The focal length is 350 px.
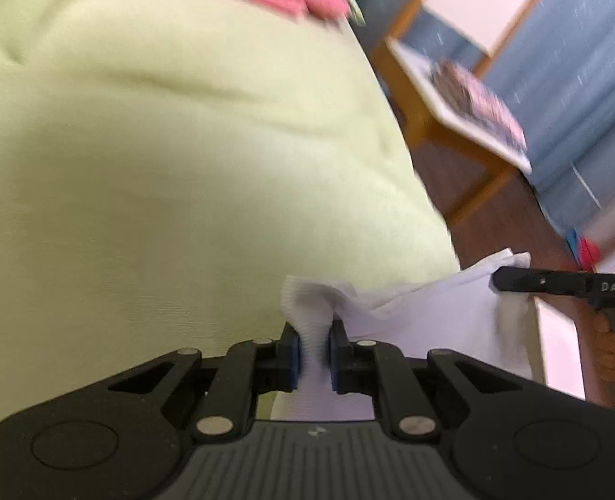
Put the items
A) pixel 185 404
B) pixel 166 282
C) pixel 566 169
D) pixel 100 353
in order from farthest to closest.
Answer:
pixel 566 169
pixel 166 282
pixel 100 353
pixel 185 404

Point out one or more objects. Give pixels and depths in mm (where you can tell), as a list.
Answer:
- white garment (425,317)
- wooden-framed stand (425,88): 714 mm

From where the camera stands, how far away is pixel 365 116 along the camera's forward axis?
48.6cm

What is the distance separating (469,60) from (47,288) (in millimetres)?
1708

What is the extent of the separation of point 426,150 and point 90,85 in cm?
150.0

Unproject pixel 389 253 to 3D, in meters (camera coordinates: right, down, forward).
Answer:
(0.082, 0.004, 0.336)

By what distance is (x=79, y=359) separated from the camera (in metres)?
0.17

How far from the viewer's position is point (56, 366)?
15.6cm

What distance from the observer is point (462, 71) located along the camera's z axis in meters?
0.71

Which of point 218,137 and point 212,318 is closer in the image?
point 212,318

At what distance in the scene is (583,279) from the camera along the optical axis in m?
0.23

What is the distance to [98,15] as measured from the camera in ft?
1.10

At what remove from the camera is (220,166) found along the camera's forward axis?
0.30 meters

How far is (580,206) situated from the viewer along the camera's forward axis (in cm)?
197.5

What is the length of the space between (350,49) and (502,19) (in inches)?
23.69

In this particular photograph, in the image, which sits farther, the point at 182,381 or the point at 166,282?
the point at 166,282

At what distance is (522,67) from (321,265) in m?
1.72

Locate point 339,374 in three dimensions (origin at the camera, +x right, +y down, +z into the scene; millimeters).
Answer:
(9, 37, 97)
